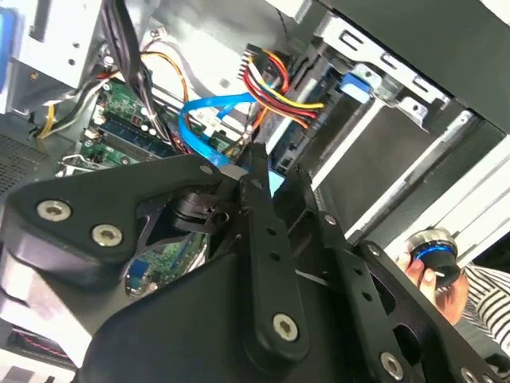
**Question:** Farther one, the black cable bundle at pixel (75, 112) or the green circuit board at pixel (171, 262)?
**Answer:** the green circuit board

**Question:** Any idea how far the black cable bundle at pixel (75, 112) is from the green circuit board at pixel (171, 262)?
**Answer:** approximately 22.9 centimetres

